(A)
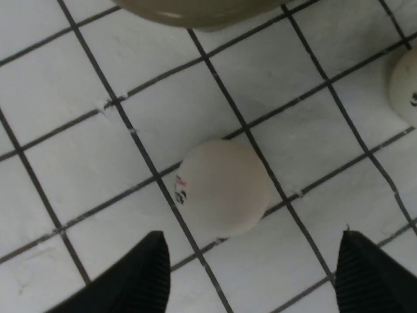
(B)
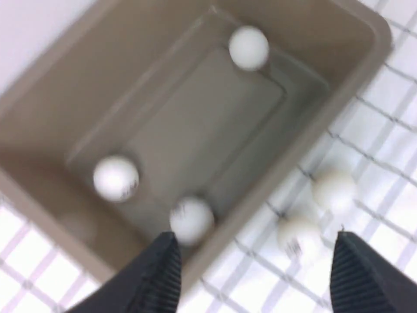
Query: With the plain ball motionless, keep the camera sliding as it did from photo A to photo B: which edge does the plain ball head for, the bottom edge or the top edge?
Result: The top edge.
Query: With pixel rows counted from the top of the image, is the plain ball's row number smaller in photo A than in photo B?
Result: No.
